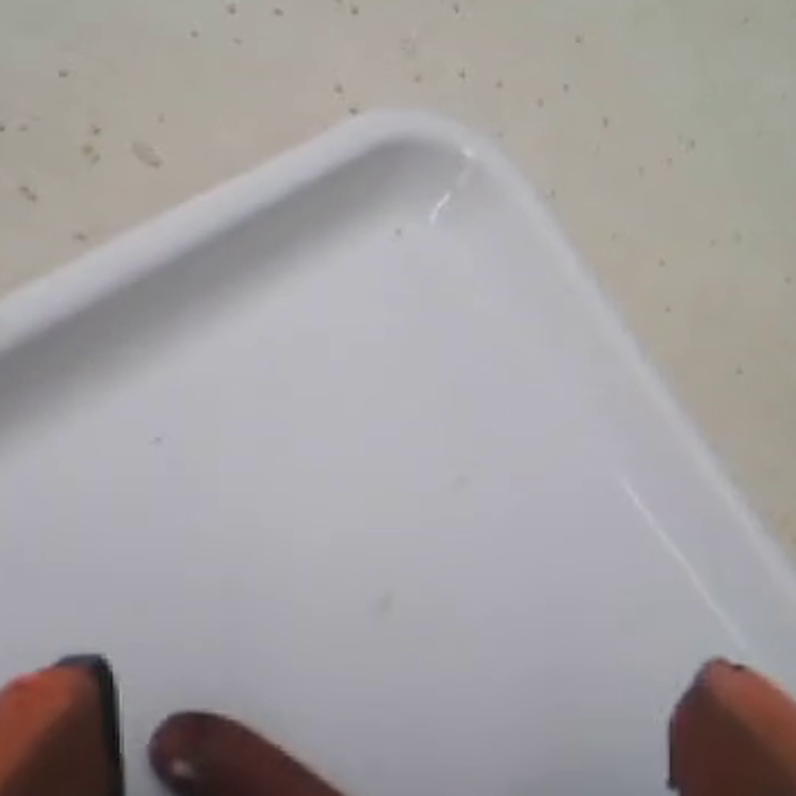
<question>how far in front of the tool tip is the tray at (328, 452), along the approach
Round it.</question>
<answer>8 cm.</answer>
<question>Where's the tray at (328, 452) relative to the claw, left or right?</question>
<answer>Left.</answer>
